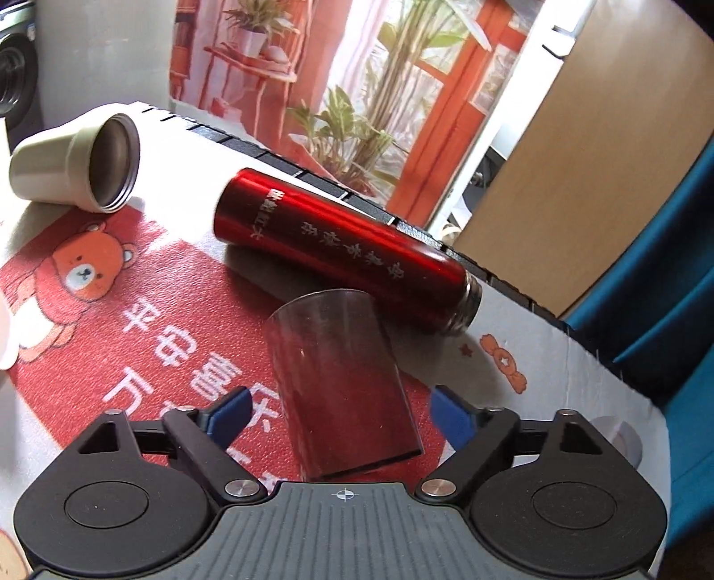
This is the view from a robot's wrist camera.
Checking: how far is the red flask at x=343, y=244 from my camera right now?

It's about 21.4 centimetres away.

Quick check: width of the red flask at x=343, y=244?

Somewhere near 4.9 centimetres.

